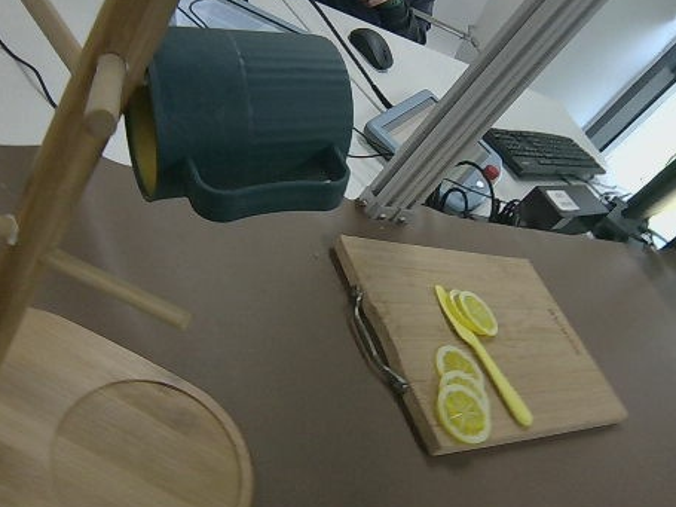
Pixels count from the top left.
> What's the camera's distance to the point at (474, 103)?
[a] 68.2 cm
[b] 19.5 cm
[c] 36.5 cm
[a] 68.2 cm
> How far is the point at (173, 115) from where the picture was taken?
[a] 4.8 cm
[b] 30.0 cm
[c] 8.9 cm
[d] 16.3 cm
[b] 30.0 cm
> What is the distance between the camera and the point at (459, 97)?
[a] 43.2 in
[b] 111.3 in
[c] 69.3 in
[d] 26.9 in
[d] 26.9 in
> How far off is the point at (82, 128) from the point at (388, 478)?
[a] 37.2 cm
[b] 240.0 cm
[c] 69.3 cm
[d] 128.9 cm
[a] 37.2 cm
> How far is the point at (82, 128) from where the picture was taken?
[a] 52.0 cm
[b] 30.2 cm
[b] 30.2 cm
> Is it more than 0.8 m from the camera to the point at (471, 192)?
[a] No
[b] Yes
[b] Yes
